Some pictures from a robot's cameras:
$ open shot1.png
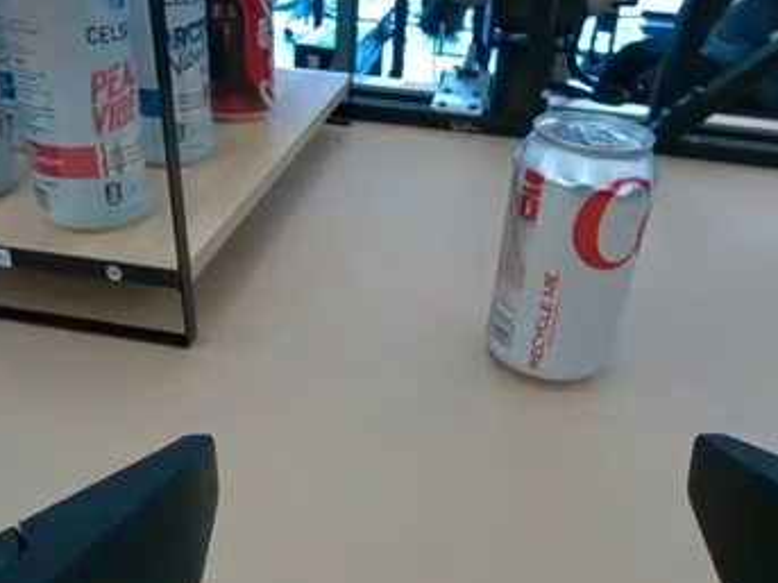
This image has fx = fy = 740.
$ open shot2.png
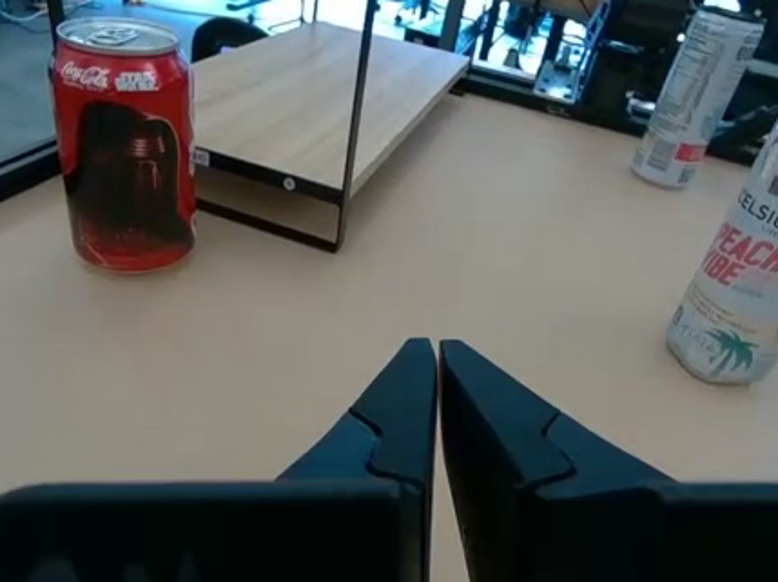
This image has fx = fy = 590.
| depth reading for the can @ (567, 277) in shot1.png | 0.352 m |
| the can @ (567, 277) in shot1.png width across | 0.066 m |
